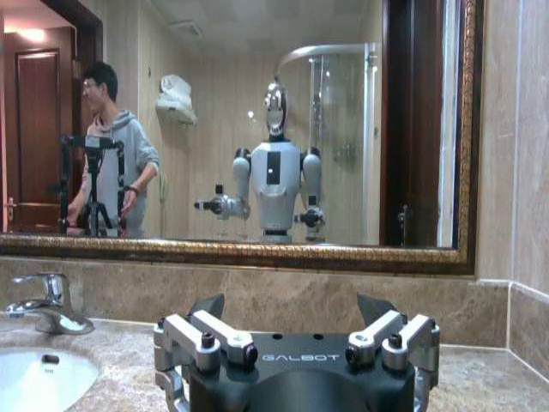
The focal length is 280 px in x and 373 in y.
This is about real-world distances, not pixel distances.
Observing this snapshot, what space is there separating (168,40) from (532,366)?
8.465ft

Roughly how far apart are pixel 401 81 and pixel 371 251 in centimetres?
115.3

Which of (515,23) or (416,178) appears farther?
(416,178)

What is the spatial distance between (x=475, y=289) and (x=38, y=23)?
8.450 feet

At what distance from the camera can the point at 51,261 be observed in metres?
0.79

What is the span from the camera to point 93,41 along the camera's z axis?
1.83 m

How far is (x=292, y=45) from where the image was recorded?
254.3cm

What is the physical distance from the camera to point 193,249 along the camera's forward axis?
729mm

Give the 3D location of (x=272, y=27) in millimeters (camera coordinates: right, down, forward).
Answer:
(-42, -1162, 2367)

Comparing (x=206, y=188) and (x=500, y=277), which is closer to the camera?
(x=500, y=277)

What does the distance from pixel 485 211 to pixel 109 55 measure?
7.394 ft

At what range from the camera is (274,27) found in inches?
92.68

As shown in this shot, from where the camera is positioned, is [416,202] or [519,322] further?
[416,202]

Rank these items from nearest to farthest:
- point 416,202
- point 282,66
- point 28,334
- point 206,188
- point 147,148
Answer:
point 28,334, point 416,202, point 147,148, point 282,66, point 206,188

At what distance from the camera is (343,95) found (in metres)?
2.17

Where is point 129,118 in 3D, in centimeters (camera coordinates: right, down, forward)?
(-91.1, -42.7, 171.3)

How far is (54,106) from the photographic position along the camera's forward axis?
5.867ft

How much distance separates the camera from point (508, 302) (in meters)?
0.66

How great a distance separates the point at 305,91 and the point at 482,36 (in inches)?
69.19

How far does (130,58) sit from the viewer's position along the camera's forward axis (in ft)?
6.36

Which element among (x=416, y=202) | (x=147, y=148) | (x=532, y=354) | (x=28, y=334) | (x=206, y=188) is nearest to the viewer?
(x=532, y=354)

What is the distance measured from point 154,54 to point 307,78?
1.19m

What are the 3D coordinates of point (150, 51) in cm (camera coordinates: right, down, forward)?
(-94.6, -89.3, 207.8)
